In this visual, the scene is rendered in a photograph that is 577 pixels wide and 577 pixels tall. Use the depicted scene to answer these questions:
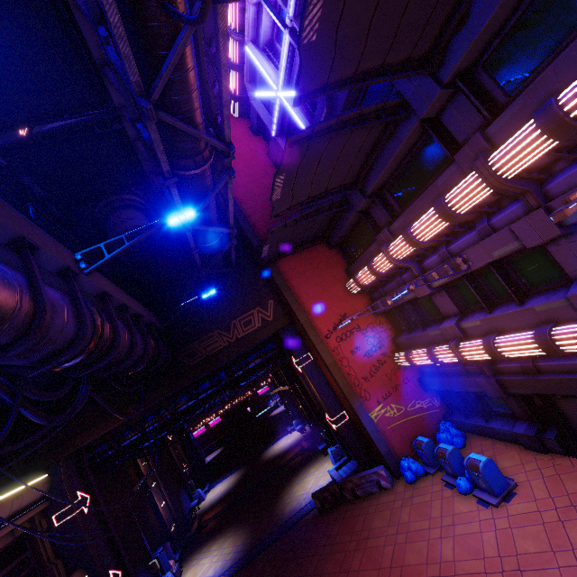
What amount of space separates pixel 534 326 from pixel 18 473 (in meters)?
21.3

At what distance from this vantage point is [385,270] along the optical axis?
13047 mm

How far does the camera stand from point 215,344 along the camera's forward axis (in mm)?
16312

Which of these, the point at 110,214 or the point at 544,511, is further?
the point at 110,214

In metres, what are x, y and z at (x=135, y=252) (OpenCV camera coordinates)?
(-8.73, -2.03, 16.48)

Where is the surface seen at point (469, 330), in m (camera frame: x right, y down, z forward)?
(6.86, 1.59, 10.95)

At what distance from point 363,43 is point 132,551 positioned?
25003 mm

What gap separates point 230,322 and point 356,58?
13.6 meters

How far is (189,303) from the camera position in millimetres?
17000

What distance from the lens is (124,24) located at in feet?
17.4

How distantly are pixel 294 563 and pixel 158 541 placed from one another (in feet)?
40.5

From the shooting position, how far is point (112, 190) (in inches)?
559

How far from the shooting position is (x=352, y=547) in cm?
1158

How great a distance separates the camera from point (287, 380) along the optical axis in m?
25.0

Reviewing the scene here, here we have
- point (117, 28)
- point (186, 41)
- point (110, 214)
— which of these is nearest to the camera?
point (117, 28)

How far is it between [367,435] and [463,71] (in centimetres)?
1490

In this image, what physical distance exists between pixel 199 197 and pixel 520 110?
9.24 m

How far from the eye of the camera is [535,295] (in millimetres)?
8727

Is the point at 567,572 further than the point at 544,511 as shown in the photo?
No

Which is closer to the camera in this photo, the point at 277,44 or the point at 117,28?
the point at 117,28

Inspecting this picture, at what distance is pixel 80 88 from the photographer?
9.73 metres

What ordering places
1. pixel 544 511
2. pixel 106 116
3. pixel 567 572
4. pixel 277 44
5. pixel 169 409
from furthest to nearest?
pixel 169 409
pixel 277 44
pixel 106 116
pixel 544 511
pixel 567 572

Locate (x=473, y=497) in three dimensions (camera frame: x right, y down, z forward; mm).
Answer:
(6733, 7585, 10484)
